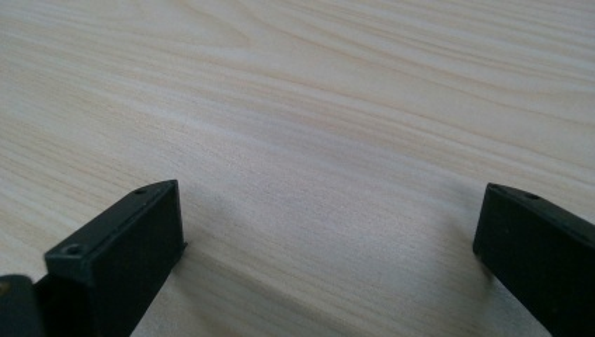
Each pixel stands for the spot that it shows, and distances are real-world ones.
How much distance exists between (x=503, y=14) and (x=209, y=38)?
142 millimetres

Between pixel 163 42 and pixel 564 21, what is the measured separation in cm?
19.0

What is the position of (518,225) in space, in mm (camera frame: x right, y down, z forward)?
(54, 14, 73)

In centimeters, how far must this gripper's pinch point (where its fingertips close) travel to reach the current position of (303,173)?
0.9

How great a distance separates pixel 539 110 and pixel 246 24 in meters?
0.133

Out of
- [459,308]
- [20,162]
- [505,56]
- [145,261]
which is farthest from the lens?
[505,56]

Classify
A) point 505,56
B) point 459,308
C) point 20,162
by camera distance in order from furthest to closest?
point 505,56 > point 20,162 > point 459,308

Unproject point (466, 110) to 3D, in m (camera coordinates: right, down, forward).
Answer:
(0.069, -0.024, 0.123)

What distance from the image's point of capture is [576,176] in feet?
0.362

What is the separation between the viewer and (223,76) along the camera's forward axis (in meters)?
0.131

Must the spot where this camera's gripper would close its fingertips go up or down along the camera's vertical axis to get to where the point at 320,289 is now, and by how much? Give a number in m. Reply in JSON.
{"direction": "down", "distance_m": 0.029}

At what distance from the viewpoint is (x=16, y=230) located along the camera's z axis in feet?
0.337

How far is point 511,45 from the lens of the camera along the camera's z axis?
0.138 m

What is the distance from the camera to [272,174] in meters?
0.111

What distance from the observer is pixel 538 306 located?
0.227 feet

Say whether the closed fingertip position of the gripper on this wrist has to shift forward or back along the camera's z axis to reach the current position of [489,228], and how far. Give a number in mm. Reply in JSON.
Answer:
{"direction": "back", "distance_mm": 30}

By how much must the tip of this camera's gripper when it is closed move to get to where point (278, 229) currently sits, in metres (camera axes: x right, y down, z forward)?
(-0.015, 0.012, -0.010)

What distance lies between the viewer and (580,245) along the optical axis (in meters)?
0.060

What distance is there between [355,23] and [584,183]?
112 mm

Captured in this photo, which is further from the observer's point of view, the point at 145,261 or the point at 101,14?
the point at 101,14

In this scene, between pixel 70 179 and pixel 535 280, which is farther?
pixel 70 179

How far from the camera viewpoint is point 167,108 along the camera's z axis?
124 mm

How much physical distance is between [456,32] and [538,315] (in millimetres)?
123

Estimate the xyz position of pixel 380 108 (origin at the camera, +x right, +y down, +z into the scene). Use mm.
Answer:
(34, -25, 124)

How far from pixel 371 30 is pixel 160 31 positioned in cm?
9.9

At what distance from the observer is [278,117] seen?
0.122m
